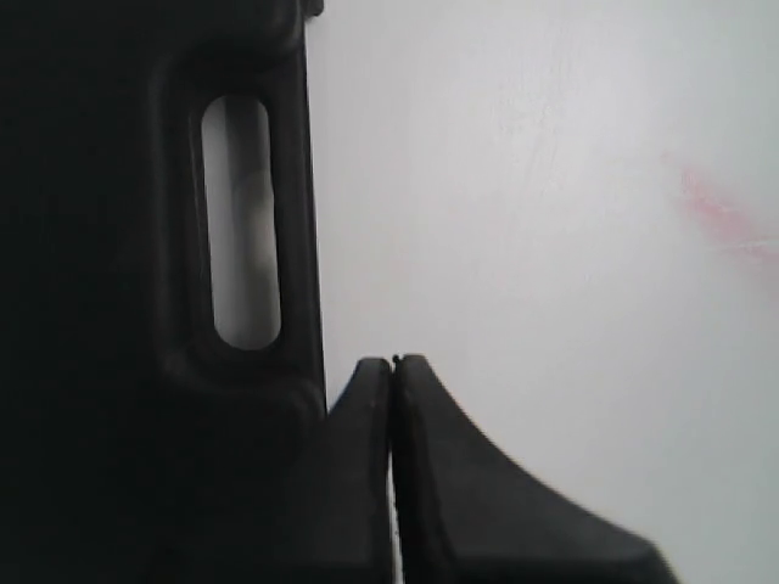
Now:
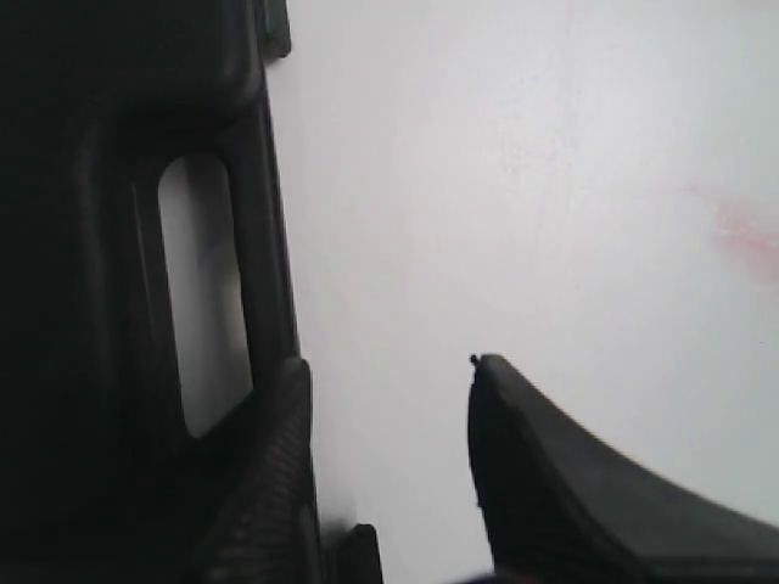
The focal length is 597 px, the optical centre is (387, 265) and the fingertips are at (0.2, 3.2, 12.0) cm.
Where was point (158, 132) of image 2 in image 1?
[216, 65]
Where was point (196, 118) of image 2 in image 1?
[249, 57]
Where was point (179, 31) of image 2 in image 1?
out of view
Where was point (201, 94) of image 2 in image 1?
[255, 36]
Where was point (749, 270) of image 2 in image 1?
[705, 234]
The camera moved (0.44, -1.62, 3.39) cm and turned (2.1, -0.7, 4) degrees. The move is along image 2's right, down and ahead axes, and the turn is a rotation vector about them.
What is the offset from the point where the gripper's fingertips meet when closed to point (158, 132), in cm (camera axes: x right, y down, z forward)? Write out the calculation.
Match in image 1: (216, 65)
Lens distortion: small
Without the rotation = (216, 65) rotated by (-2.1, 0.7, -4) degrees = (213, 102)
Shift in x = 213 - 158 = 55 px
Pixels from centre = 213 - 387 = -174 px
Depth = (focal length * move right - pixels from centre * move ahead) / shift = (597 * 0.44 - (-174) * 3.39) / 55 = (262.68 - (-589.86)) / 55 = 852.54 / 55 = 15.5 cm
Right of the camera = (x - centre x) * depth / focal length = (158 - 387) * 15.5 / 597 = -5.9 cm
Down from the camera = (y - centre y) * depth / focal length = (132 - 265) * 15.5 / 597 = -3.5 cm
Offset = (right, down, depth) - fingertips = (-5.9, -3.5, 15.5) - (0.2, 3.2, 12.0) = (-6.1, -6.7, 3.5) cm
Between the fingers? no
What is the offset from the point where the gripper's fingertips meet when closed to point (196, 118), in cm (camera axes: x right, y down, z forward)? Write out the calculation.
Match in image 1: (249, 57)
Lens distortion: small
Without the rotation = (249, 57) rotated by (-2.1, 0.7, -4) degrees = (245, 91)
Shift in x = 245 - 196 = 49 px
Pixels from centre = 245 - 387 = -142 px
Depth = (focal length * move right - pixels from centre * move ahead) / shift = (597 * 0.44 - (-142) * 3.39) / 49 = (262.68 - (-481.38)) / 49 = 744.06 / 49 = 15.2 cm
Right of the camera = (x - centre x) * depth / focal length = (196 - 387) * 15.2 / 597 = -4.9 cm
Down from the camera = (y - centre y) * depth / focal length = (118 - 265) * 15.2 / 597 = -3.7 cm
Offset = (right, down, depth) - fingertips = (-4.9, -3.7, 15.2) - (0.2, 3.2, 12.0) = (-5.1, -6.9, 3.2) cm
Between the fingers? no
